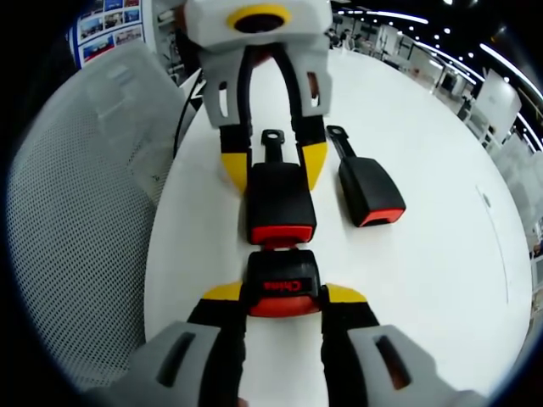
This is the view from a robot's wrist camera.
**Checking: how far is the surface at (389, 286) from my camera right now?**
128mm

**How far is the surface at (312, 96) from where the picture was taken?**
118mm

**how about the surface at (268, 69), is it farther than 900mm from the camera
(Y/N)**
N

**Who is nearer to the camera, the surface at (341, 86) or the surface at (388, 234)?**
the surface at (388, 234)

**Depth reading at the surface at (277, 169)?**
156mm

**So how far away from us is the surface at (219, 58) in this picture?**
87mm

